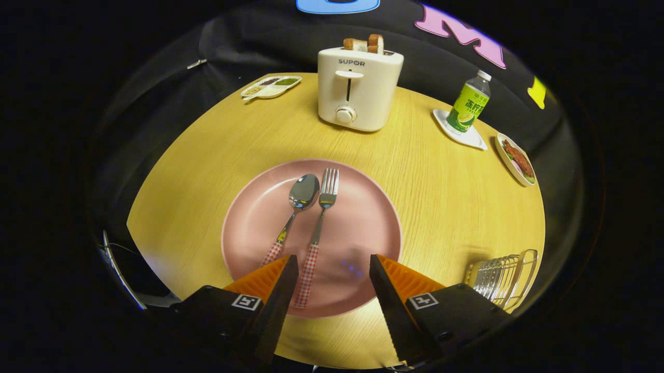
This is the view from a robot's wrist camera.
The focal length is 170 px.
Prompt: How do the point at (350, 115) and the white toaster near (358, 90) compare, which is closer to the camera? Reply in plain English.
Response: The white toaster near (358, 90), I think.

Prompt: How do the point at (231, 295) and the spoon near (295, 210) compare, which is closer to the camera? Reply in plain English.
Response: The point at (231, 295), I think.

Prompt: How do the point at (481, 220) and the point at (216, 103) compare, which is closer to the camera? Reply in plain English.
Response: The point at (481, 220), I think.

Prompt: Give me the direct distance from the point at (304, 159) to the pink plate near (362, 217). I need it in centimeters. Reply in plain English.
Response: Best guess: 10.9 cm.

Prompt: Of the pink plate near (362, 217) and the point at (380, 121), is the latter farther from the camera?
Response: yes

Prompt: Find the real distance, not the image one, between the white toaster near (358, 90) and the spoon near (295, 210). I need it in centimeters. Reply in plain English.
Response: That's roughly 21.1 cm.

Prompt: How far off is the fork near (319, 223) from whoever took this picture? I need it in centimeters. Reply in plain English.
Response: Somewhere near 18.8 cm.

